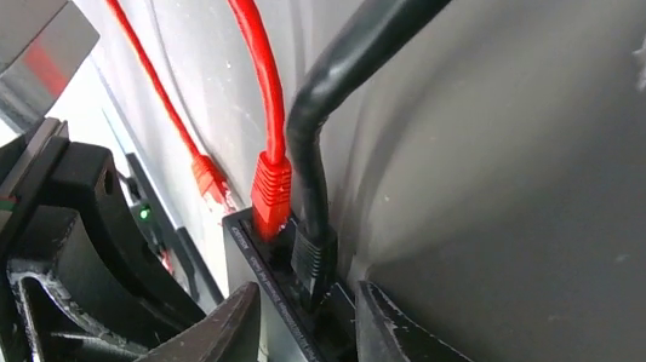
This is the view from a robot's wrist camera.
- Figure out whether the red plug seen at <269, 195> lies left or right of the hand.
- Going by the photo, left.
- Would the red plug seen at <269, 195> remain out ahead of the end effector after it moves 1.4 cm forward?
- yes
